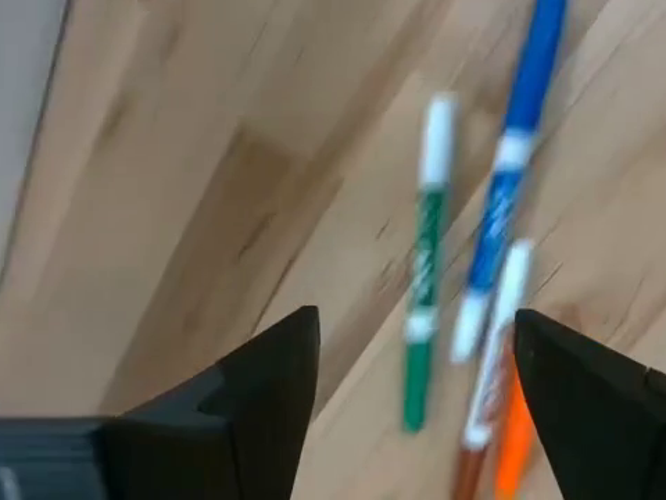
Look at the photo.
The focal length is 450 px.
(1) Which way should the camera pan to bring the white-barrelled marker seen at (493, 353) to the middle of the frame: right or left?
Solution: right
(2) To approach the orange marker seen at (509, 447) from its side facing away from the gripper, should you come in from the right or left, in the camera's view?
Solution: right
